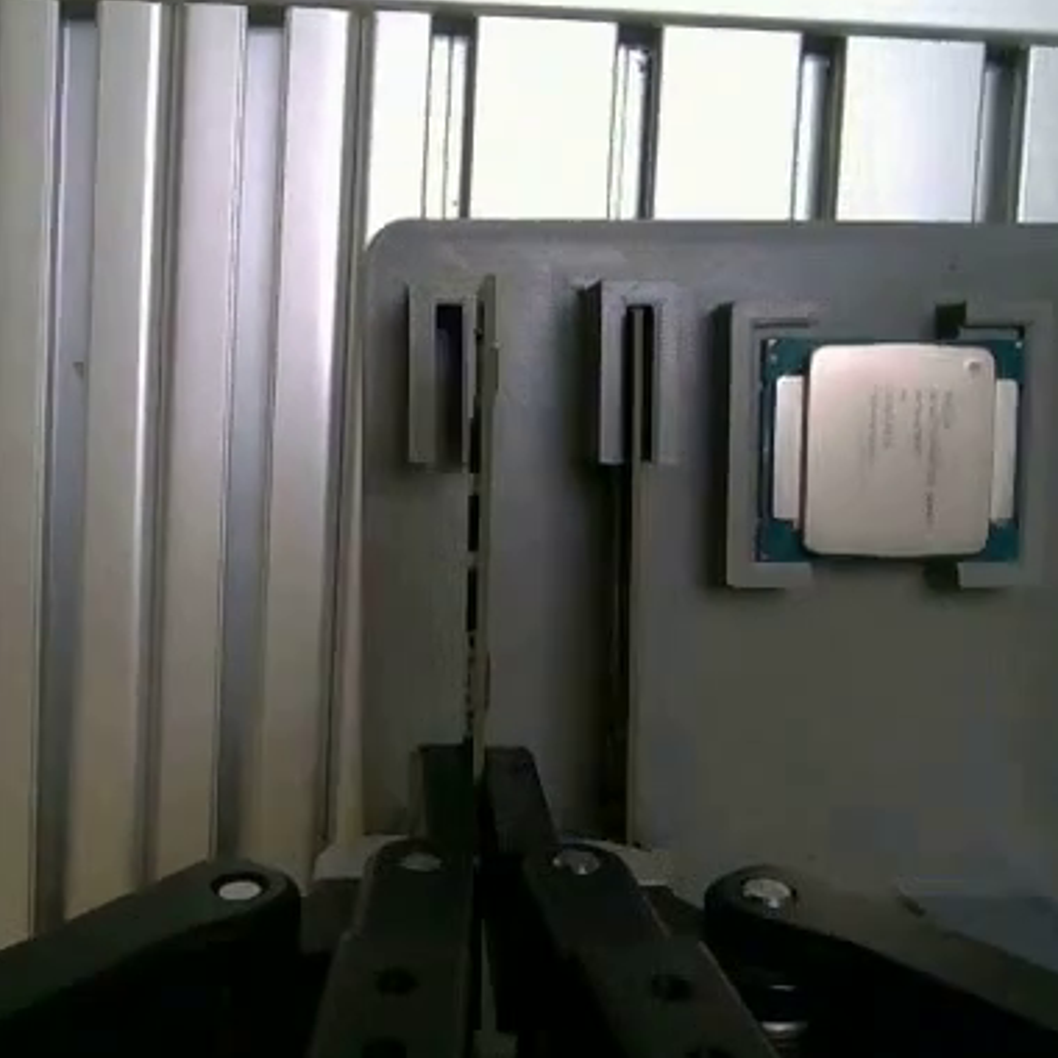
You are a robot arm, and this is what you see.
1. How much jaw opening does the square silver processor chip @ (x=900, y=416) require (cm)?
Approx. 3.7 cm
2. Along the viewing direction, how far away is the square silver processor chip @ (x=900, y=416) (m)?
Approx. 0.214 m
